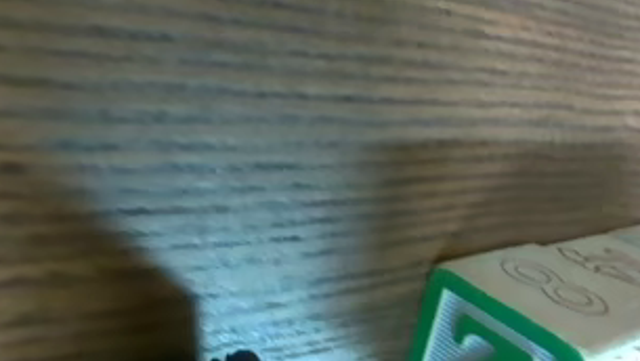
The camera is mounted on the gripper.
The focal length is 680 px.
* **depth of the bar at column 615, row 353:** 0.11 m.
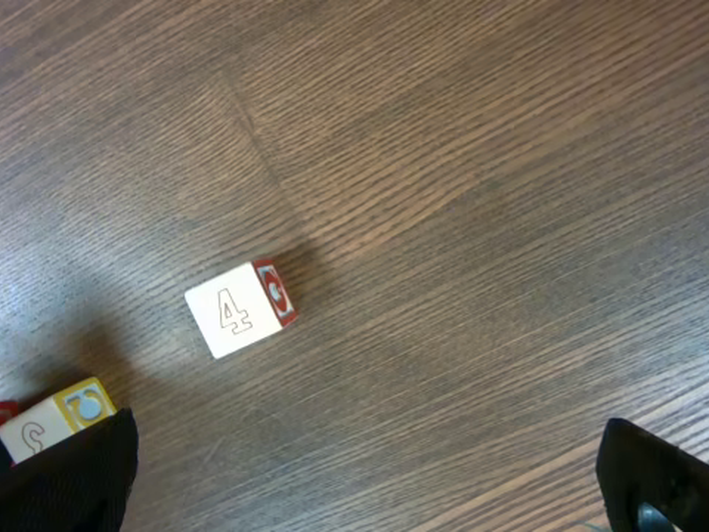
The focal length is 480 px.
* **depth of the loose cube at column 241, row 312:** 0.19 m.
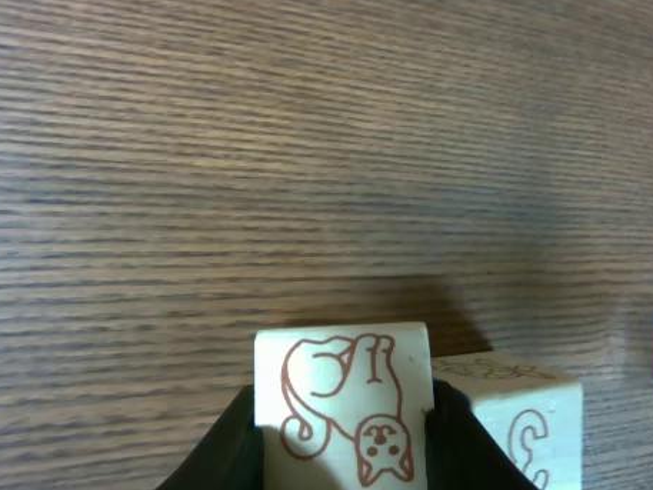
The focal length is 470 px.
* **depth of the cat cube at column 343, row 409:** 0.08 m.
